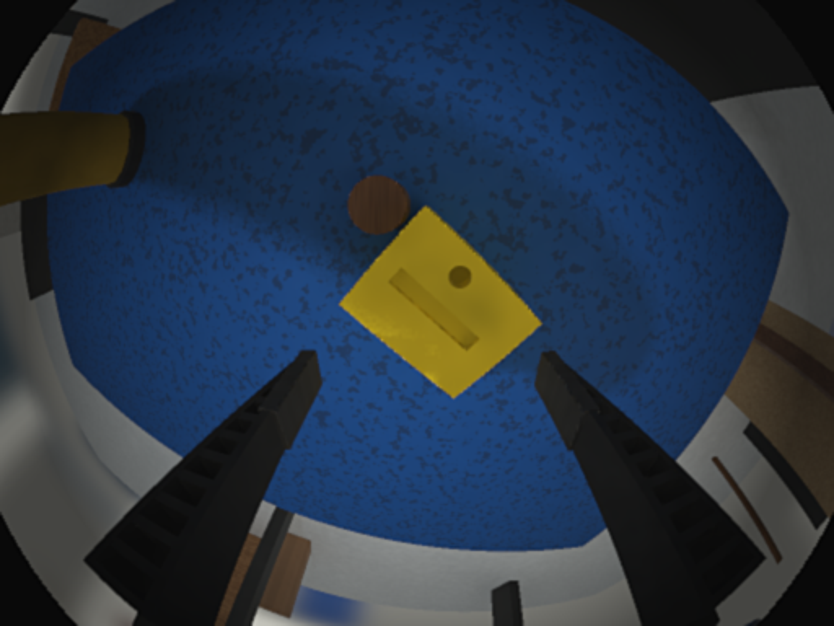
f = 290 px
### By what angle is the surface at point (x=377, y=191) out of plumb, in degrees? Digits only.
90

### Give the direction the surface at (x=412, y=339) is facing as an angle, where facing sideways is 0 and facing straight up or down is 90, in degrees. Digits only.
90

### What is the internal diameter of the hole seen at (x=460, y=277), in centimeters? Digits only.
1

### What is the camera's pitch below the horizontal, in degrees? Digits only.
69

